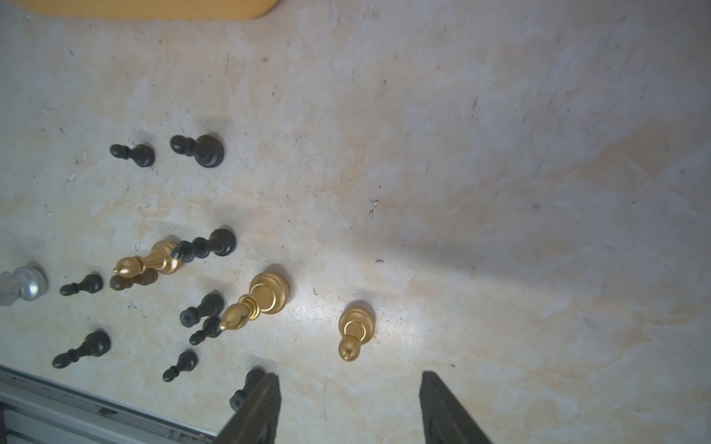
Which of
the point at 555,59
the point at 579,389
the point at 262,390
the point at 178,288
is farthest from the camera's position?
the point at 178,288

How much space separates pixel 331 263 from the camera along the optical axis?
0.179 m

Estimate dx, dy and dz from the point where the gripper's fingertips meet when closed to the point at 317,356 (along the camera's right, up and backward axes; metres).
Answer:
(-0.026, -0.038, -0.097)

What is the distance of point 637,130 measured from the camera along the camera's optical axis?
0.138 m

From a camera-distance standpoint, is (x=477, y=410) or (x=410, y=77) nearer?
(x=410, y=77)

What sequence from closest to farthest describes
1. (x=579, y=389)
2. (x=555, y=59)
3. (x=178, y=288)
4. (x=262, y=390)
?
(x=262, y=390)
(x=555, y=59)
(x=579, y=389)
(x=178, y=288)

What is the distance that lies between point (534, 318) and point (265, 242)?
190 mm

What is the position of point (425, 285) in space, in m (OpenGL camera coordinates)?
(0.050, -0.034, -0.170)

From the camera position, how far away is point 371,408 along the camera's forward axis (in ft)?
0.625

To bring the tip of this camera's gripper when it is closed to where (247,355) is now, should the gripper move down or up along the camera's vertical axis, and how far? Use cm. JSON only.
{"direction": "down", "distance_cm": 4.3}

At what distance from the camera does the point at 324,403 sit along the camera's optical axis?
0.197 m

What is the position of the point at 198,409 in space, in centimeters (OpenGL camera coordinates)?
(-13.5, -14.5, -21.9)

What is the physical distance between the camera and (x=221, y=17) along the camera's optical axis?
0.155 meters

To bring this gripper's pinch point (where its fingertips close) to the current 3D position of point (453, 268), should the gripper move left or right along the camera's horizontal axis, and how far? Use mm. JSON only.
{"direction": "right", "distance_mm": 67}

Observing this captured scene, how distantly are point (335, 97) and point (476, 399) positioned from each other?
21.7 centimetres

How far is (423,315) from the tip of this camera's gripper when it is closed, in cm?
9.2

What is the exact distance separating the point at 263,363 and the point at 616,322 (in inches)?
9.60

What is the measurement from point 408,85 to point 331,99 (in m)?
0.049

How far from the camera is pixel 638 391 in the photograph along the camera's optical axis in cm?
15.7

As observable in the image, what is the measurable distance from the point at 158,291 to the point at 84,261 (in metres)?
0.075

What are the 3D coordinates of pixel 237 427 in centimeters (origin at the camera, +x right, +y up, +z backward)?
(-3.1, -4.9, -6.7)

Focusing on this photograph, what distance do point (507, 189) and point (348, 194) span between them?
0.099 meters

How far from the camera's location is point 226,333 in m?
0.203

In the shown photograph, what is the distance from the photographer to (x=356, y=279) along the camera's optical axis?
7.00 inches

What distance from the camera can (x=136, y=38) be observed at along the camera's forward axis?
18.0 centimetres

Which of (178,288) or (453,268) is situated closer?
(453,268)
